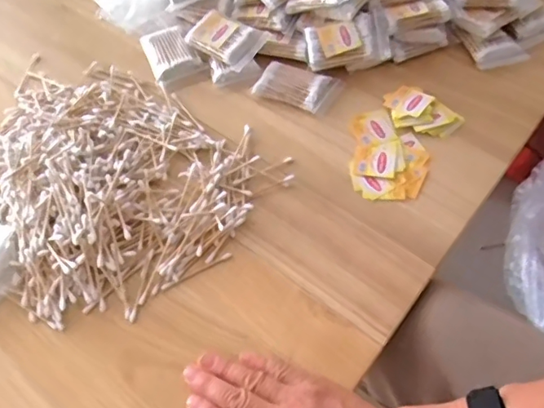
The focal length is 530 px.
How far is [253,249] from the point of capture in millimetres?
511

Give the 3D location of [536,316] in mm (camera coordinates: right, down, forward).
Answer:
(448, 190, 889)

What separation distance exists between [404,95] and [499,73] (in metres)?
0.12

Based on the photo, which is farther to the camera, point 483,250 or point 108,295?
point 483,250

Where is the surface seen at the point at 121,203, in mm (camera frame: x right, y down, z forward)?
(-145, 0, 507)

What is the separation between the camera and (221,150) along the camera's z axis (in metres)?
0.57

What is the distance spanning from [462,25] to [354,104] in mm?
172

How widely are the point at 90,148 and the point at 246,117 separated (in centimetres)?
17.4

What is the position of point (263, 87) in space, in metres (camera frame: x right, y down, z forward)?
(-0.010, -0.134, 0.608)

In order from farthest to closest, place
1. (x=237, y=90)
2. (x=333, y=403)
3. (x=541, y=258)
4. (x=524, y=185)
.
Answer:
(x=524, y=185), (x=541, y=258), (x=237, y=90), (x=333, y=403)

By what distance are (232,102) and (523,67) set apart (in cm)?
34.9

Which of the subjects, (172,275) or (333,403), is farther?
(172,275)

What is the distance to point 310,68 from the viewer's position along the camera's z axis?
0.62m

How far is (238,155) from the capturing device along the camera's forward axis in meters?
0.56

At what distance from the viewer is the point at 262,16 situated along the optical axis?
2.132 feet

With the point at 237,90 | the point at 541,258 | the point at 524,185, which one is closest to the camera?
the point at 237,90

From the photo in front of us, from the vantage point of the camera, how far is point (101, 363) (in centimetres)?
45.5

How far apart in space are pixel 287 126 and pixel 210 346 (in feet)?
0.85

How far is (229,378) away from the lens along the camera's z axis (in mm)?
429

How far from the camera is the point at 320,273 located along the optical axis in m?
0.49

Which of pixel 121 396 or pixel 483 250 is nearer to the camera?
pixel 121 396

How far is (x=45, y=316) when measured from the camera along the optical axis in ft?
1.56

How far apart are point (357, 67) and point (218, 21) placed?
0.585 ft
